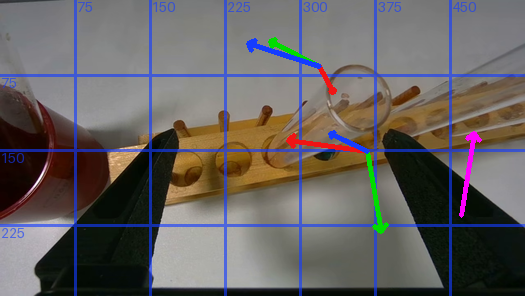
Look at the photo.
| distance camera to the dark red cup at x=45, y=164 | 0.146 meters. |
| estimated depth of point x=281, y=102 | 0.268 meters. |
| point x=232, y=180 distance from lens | 0.158 meters. |
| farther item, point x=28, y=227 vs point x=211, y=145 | Point x=28, y=227. |
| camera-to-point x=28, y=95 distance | 0.133 meters. |
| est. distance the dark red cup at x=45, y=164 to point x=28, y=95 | 0.039 meters. |
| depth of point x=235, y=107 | 0.262 meters. |
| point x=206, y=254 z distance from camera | 0.229 meters. |
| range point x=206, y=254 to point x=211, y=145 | 0.118 meters. |
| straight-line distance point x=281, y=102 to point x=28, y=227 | 0.247 meters. |
